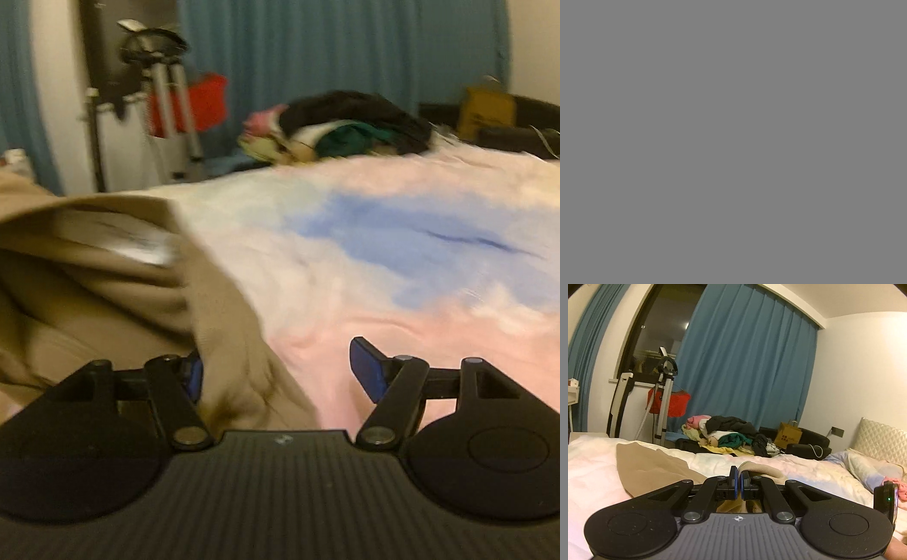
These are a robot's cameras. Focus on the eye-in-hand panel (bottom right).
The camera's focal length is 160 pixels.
how far behind the tan garment located at [652, 471], depth-wise, is the brown paper bag located at [788, 436] (metres)?
1.44
how far behind the garment steamer stand located at [665, 395], depth-wise, is the spot at pixel [861, 380] (metres)?
0.43
how far behind the spot at pixel [704, 354], depth-wise, is the spot at pixel [767, 389] (metres)?
0.34
Along the viewing direction, how far away is the spot at pixel [648, 383] (metres)?
1.34
Say which is nearer to the lens: the spot at pixel [660, 439] or the spot at pixel [819, 451].
spot at pixel [660, 439]
How far back from the lens is the spot at pixel [823, 454] (metres)?
1.46
Estimate how far the tan garment located at [652, 471] lies from the garment steamer stand located at [665, 395] in the physical scene. Answer in metres.
0.73
